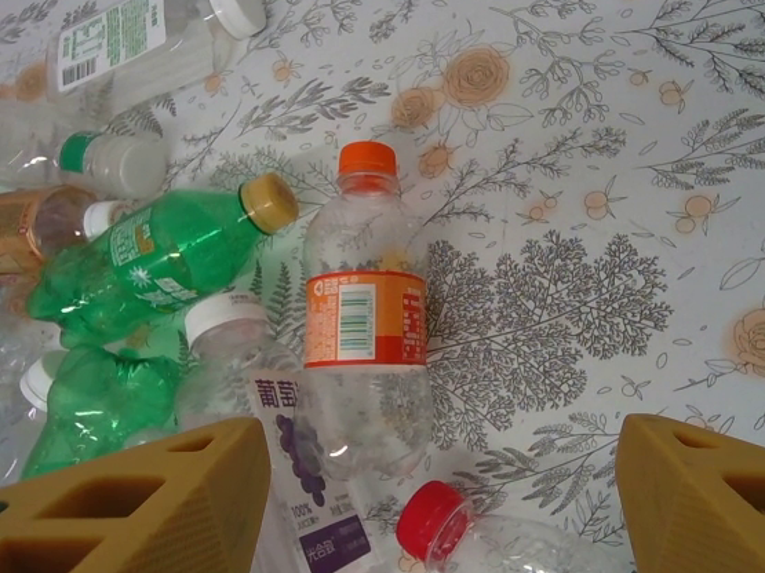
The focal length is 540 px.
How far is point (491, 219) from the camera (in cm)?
29.0
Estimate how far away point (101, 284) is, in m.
0.29
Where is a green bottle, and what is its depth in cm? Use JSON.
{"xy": [179, 249], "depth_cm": 28.3}
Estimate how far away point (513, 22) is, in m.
0.32
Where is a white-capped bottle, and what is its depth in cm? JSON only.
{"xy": [164, 39], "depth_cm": 34.8}
